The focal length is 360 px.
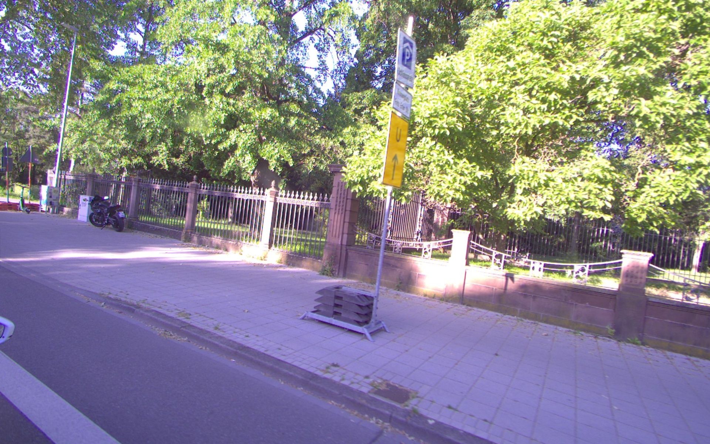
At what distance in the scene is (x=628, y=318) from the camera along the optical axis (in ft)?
20.1

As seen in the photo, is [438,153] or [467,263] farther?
[467,263]

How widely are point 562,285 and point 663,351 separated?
169 centimetres

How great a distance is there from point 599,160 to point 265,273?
7071 millimetres

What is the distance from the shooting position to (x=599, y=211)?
6377mm

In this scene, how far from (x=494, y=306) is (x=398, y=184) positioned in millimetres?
3694

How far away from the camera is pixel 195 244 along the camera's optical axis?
481 inches

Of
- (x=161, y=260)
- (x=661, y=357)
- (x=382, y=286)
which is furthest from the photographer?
(x=161, y=260)

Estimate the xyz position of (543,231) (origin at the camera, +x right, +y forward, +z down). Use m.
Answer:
(5.99, 11.72, -0.01)

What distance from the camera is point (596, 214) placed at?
20.2 feet

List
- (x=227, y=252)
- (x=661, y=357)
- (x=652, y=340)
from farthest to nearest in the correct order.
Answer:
(x=227, y=252) → (x=652, y=340) → (x=661, y=357)

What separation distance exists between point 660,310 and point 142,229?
15.5 meters

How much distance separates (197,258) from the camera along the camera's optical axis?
9841mm

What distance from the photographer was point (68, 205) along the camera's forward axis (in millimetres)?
17491

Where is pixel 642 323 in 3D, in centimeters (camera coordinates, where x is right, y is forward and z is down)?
(473, 603, 147)

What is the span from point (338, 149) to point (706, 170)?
342 inches

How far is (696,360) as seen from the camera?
18.2 ft

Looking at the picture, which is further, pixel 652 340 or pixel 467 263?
pixel 467 263

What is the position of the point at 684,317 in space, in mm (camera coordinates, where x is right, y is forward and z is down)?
(5229, 5822, 1307)

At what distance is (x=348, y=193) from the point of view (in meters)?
9.12

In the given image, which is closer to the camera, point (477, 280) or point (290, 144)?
point (477, 280)

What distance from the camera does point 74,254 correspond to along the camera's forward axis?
8.82 metres

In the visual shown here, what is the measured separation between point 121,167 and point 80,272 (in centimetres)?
1640
